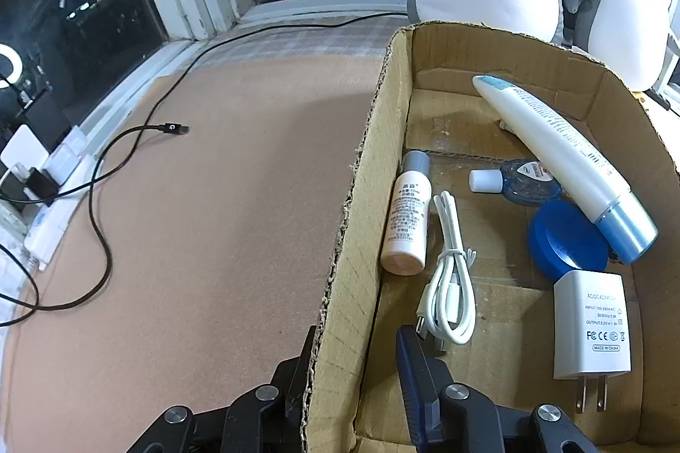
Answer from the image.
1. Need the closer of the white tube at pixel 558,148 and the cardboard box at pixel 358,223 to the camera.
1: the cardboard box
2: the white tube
1
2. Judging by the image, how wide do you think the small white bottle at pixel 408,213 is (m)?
0.018 meters.
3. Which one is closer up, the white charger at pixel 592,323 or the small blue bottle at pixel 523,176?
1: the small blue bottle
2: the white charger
2
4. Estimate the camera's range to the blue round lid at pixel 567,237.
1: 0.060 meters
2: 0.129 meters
2
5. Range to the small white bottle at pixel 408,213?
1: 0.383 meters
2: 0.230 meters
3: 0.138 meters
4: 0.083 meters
3
